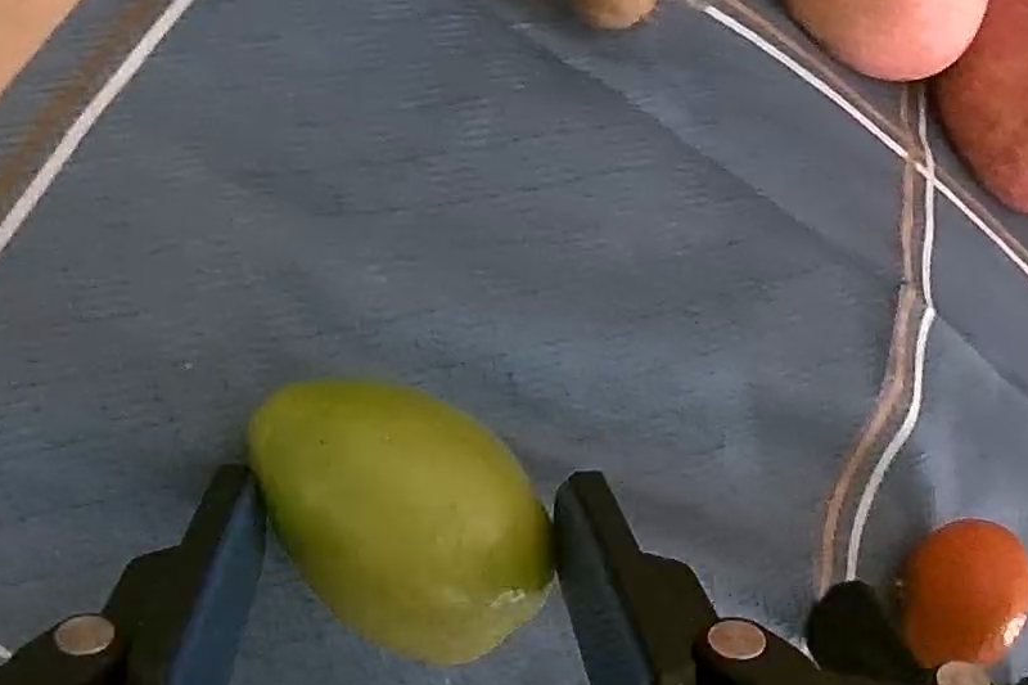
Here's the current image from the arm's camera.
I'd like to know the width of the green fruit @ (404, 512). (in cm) 3.4 cm
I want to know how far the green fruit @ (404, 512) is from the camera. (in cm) 10.2 cm
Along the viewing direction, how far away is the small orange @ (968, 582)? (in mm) 137 mm
